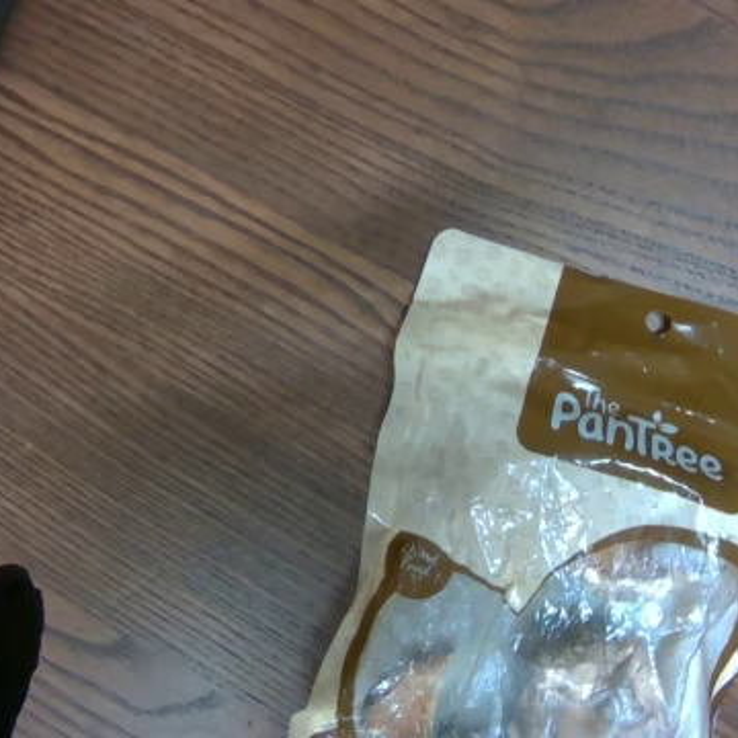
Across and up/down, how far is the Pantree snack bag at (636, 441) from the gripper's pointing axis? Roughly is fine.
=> 76 millimetres to the right, then 34 millimetres down.
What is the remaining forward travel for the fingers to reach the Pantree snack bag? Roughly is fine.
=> Approx. 98 millimetres.
